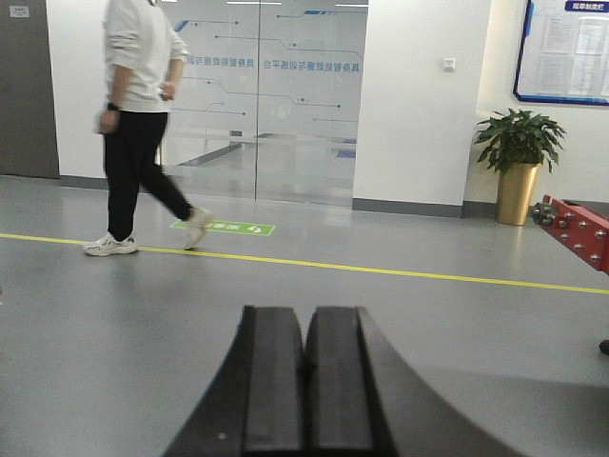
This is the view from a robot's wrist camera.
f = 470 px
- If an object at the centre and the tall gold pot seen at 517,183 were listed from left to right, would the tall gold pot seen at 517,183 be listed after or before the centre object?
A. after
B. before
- A.
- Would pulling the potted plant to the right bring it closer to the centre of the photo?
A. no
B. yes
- A.
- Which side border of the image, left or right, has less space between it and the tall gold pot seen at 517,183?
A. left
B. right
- B.
